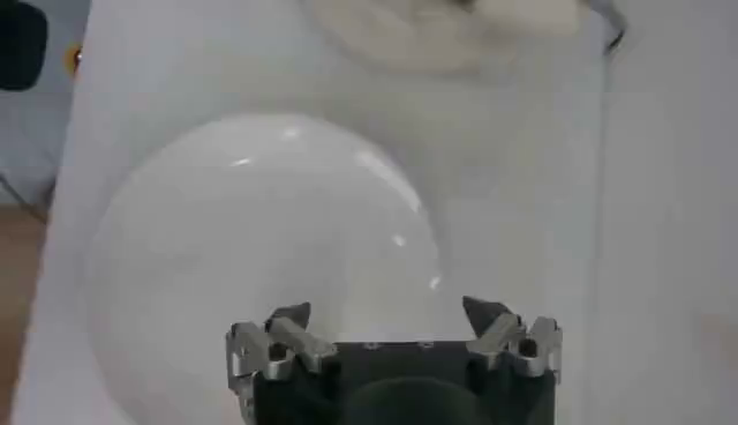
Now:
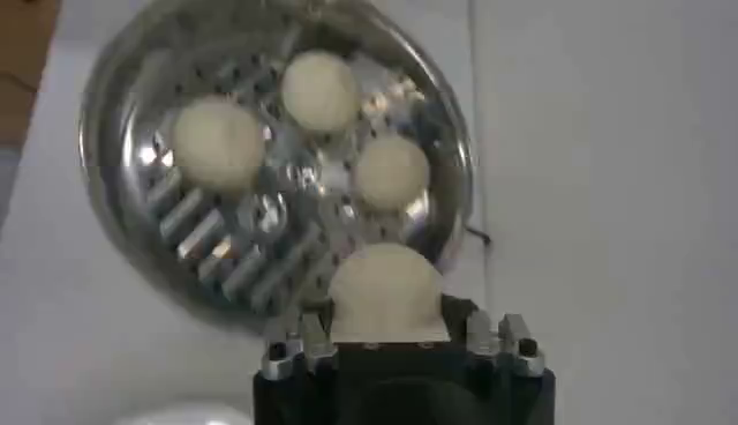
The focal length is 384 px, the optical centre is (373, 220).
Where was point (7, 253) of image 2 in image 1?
out of view
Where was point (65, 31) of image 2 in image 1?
out of view
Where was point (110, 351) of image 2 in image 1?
[234, 58]
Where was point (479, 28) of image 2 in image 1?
out of view
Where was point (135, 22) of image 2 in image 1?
out of view
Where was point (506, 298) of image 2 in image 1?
[635, 99]
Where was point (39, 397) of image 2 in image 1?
[168, 87]
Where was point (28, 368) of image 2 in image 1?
[156, 55]
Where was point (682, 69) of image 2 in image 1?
out of view
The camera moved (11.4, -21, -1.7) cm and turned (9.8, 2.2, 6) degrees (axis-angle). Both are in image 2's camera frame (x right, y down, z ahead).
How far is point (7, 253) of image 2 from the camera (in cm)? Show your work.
Same point in image 1: out of view, so can't triangulate
Depth ≈ 38.2 cm
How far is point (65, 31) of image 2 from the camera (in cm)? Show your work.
Same point in image 1: out of view, so can't triangulate
Depth ≈ 45.2 cm
